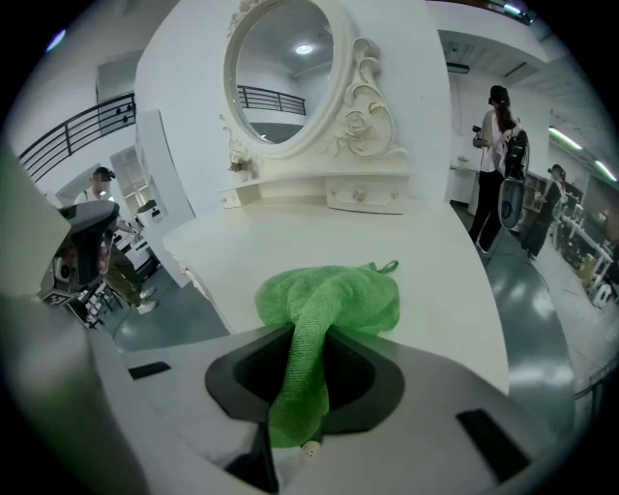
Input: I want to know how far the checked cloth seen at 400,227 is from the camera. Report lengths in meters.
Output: not in this picture
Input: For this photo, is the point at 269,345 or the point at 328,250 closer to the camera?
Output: the point at 269,345
